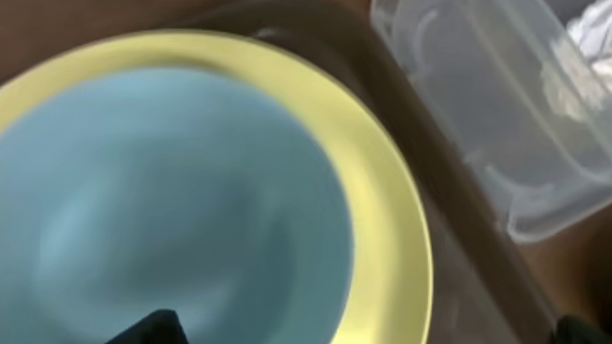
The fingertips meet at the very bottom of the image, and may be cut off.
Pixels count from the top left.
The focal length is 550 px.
Is the light blue bowl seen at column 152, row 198 on the gripper's line, within 40 millimetres?
=> No.
